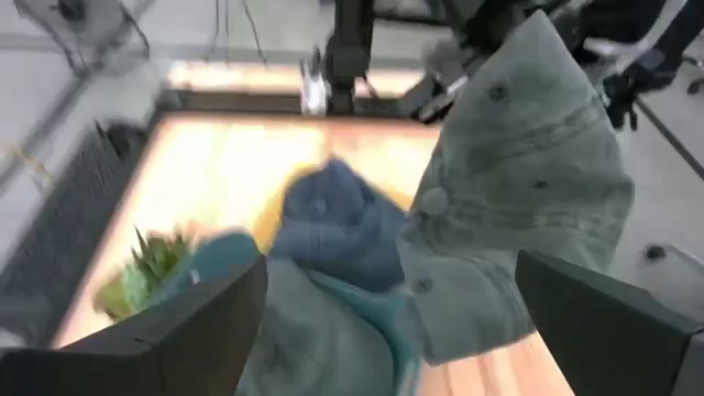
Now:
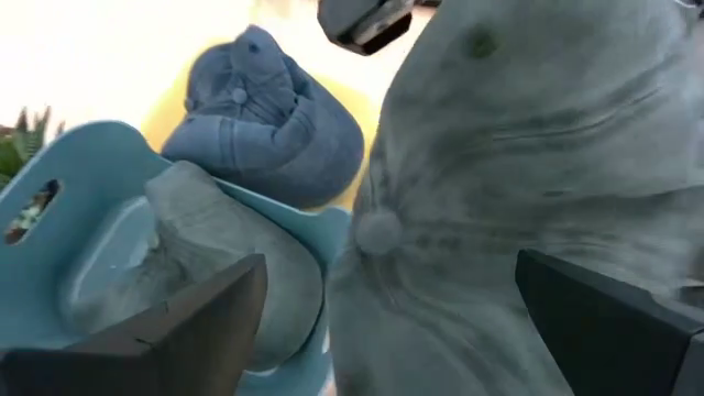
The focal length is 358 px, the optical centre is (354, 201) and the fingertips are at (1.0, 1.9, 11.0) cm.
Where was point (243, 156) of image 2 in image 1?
[326, 250]
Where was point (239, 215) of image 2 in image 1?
[323, 297]
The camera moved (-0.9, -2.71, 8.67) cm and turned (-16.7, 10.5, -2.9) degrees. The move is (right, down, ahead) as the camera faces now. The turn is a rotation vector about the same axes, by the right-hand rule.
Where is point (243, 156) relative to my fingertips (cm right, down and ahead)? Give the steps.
Match in image 1: (326, 250)
Lens distortion: small
With the camera's turn undone = (326, 250) rotated by (16.7, -10.5, 2.9) degrees = (258, 141)
Shift in x = 258 − 243 = 15 px
Pixels from centre = 258 − 354 = -96 px
Depth = (focal length × move right − pixels from centre × move ahead) ÷ shift = (358 × (-0.9) − (-96) × 8.67) ÷ 15 = (-322.2 − (-832.32)) ÷ 15 = 510.12 ÷ 15 = 34.0 cm
Right of the camera = (x − centre x) × depth ÷ focal length = (243 − 354) × 34.0 ÷ 358 = -10.5 cm
Down from the camera = (y − centre y) × depth ÷ focal length = (156 − 201) × 34.0 ÷ 358 = -4.3 cm
Offset = (right, down, depth) − fingertips = (-10.5, -4.3, 34.0) − (1.0, 1.9, 11.0) = (-11.5, -6.2, 23.0) cm
Between the fingers? no
